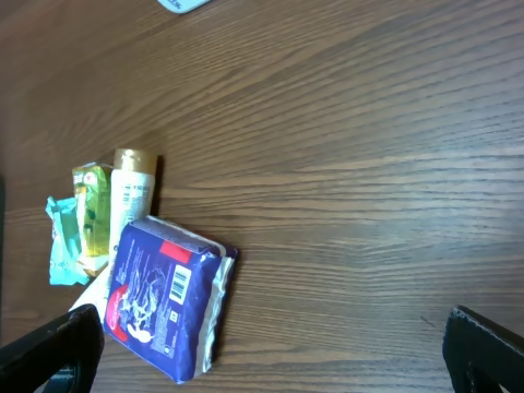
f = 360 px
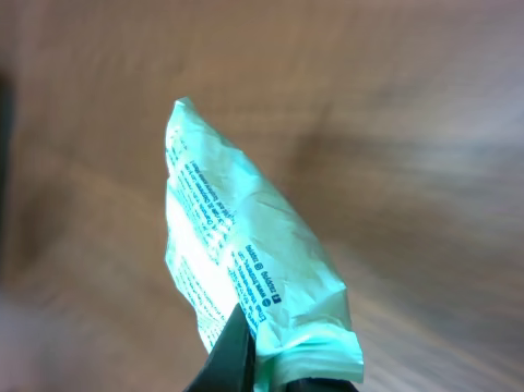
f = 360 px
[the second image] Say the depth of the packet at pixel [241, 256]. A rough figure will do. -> Roughly 0.09 meters.
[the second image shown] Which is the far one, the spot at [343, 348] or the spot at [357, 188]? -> The spot at [357, 188].
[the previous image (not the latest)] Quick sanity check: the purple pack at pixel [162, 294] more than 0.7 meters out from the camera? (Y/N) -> N.
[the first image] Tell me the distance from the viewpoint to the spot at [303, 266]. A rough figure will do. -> Roughly 0.32 meters.
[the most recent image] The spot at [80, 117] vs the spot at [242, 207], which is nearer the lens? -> The spot at [242, 207].
